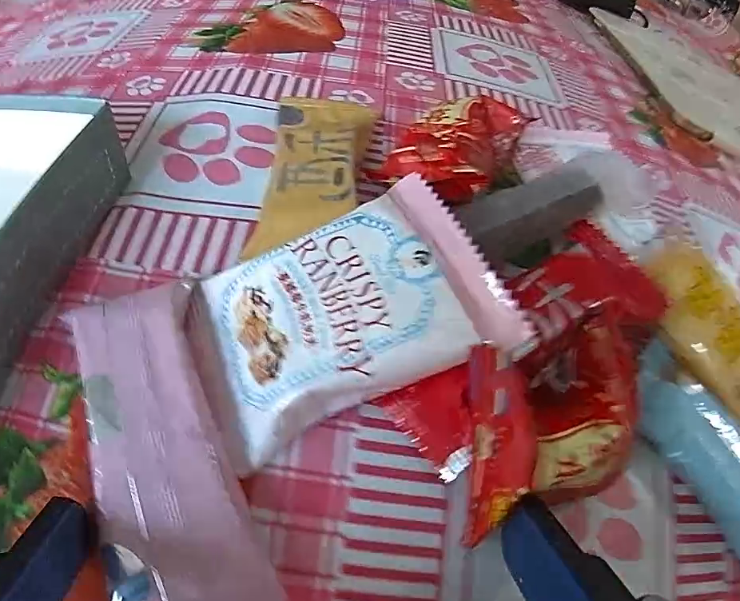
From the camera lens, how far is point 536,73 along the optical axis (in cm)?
33.8

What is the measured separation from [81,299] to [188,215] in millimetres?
58

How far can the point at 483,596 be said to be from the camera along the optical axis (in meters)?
0.129

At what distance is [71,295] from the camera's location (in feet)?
0.538

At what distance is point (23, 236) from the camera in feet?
0.458

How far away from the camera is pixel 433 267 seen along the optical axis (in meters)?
0.151

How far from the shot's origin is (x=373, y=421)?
0.156m

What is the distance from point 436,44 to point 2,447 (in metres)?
0.367

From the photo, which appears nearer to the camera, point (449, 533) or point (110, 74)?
point (449, 533)

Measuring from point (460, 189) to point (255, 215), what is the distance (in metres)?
0.085

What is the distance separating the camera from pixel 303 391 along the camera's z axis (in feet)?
0.445

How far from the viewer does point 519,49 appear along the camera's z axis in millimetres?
361

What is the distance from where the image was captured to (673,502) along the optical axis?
0.157 metres

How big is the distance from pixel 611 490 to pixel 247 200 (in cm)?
18.7

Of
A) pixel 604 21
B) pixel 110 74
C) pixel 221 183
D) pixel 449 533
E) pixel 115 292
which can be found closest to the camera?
pixel 449 533

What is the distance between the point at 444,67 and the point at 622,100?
0.158 metres

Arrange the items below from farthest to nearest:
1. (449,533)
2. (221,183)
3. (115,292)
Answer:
1. (221,183)
2. (115,292)
3. (449,533)

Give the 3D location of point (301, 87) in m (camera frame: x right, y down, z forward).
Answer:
(-0.036, -0.126, 0.269)

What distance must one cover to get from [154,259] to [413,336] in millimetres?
107

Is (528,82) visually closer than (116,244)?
No

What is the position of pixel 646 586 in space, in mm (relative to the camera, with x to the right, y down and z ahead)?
(106, 97, 136)

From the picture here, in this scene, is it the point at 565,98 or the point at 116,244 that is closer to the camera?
the point at 116,244

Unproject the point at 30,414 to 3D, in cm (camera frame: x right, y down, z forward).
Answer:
(-11.4, 3.6, 13.4)
